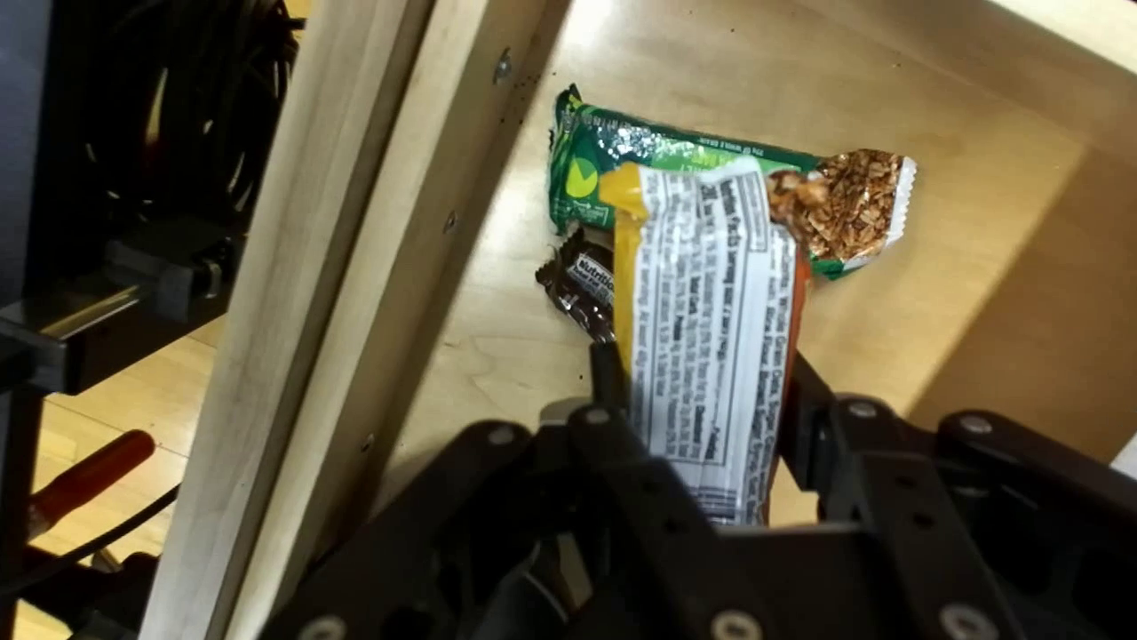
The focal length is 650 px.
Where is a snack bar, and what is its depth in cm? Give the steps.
Position in the image: (707, 341)
Opposite edges: (623, 352), (790, 336)
Size in the image = sqrt((790 - 623)^2 + (352 - 336)^2) = 168 px
True size ≈ 3.7 cm
Distance from the camera = focal length * true size / size in the image = 650 * 3.7 / 168 = 14.3 cm
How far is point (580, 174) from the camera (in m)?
0.236
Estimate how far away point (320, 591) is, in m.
0.083
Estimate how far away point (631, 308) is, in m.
0.145
